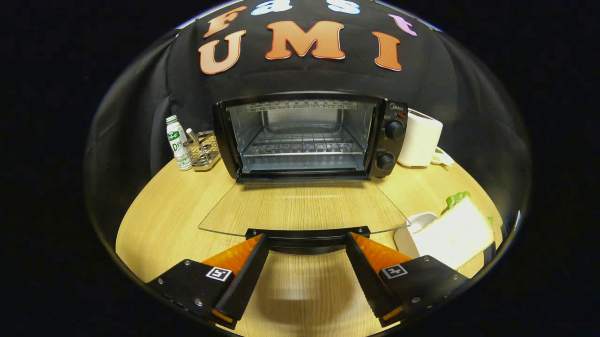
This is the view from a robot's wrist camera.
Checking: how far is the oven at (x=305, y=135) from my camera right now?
401 mm.
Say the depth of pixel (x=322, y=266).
167 mm.
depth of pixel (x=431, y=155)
312 mm.
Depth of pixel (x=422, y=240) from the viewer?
157 mm.
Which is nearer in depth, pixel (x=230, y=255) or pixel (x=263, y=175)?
Pixel (x=230, y=255).
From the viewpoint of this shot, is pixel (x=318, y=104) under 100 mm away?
No.
